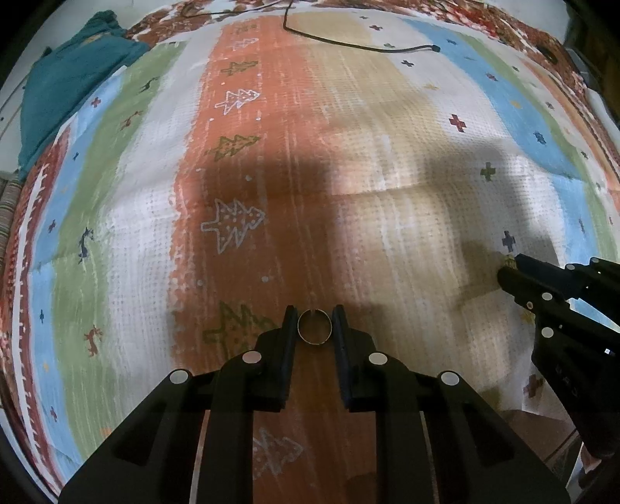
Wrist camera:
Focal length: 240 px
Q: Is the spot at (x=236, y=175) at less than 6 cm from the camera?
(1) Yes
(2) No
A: (2) No
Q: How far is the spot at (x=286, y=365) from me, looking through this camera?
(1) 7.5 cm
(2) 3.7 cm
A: (1) 7.5 cm
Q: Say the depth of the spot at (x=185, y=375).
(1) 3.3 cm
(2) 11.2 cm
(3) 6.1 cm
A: (3) 6.1 cm
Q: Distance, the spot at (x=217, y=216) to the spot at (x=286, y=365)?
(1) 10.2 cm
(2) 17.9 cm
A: (1) 10.2 cm
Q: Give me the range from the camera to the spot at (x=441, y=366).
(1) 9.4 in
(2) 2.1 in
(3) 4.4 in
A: (3) 4.4 in
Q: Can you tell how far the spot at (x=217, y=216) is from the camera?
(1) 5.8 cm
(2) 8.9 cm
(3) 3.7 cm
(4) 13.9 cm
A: (4) 13.9 cm
